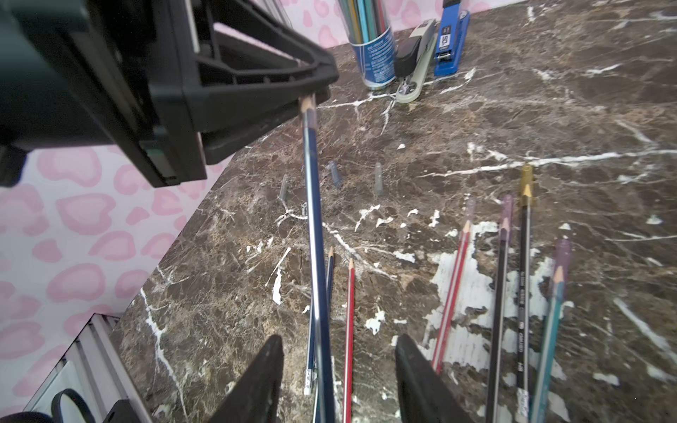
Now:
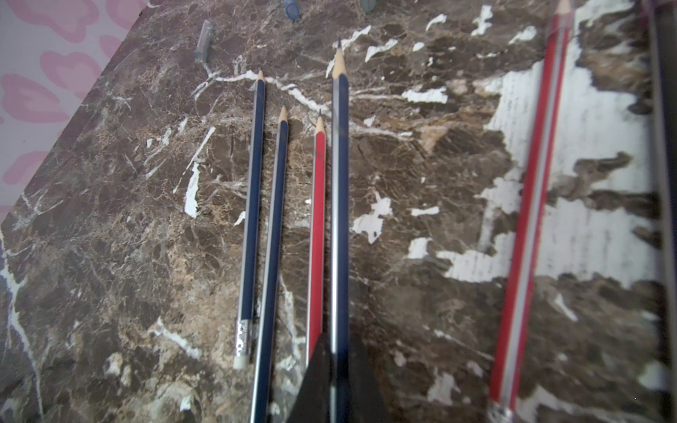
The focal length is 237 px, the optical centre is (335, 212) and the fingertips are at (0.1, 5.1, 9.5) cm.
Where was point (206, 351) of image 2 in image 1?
[287, 384]
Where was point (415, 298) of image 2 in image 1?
[393, 366]
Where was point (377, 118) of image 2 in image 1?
[380, 264]
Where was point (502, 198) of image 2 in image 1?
[434, 320]
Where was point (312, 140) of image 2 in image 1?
[347, 270]
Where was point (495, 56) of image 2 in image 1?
[438, 241]
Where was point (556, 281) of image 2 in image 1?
[452, 365]
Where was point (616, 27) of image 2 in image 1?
[489, 240]
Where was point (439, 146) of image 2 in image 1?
[409, 287]
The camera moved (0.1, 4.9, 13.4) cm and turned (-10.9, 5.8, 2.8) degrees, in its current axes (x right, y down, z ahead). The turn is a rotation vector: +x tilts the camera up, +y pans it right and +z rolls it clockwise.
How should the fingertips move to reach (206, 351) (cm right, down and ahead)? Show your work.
Match in image 1: (287, 384)
Lens distortion: small
Without the rotation = (287, 384) rotated by (10.9, -5.8, -2.8) degrees = (275, 328)
Shift in x = 275 - 206 = 69 px
Pixels from centre = 275 - 335 = -60 px
Depth = (focal length * move right - pixels from centre * move ahead) / shift = (237 * 0.1 - (-60) * 13.4) / 69 = (23.7 - (-804)) / 69 = 827.7 / 69 = 12.0 cm
Right of the camera: about -6.6 cm
Down from the camera: about 6.5 cm
From the fingertips = (right, down, depth) - fingertips = (-6.6, 6.5, 12.0) - (0.1, 5.1, 9.5) = (-6.7, 1.4, 2.5) cm
If I closed now, would that point be between the fingertips? no
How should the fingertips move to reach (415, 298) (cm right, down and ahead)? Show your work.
Match in image 1: (393, 366)
Lens distortion: small
Without the rotation = (393, 366) rotated by (10.9, -5.8, -2.8) degrees = (369, 304)
Shift in x = 369 - 415 = -46 px
Pixels from centre = 369 - 335 = 34 px
Depth = (focal length * move right - pixels from centre * move ahead) / shift = (237 * 0.1 - 34 * 13.4) / (-46) = (23.7 - 455.6) / (-46) = -431.9 / (-46) = 9.4 cm
Right of the camera: about 3.1 cm
Down from the camera: about 3.1 cm
From the fingertips = (right, down, depth) - fingertips = (3.1, 3.1, 9.4) - (0.1, 5.1, 9.5) = (3.0, -2.0, -0.1) cm
If I closed now, would that point be between the fingertips? maybe
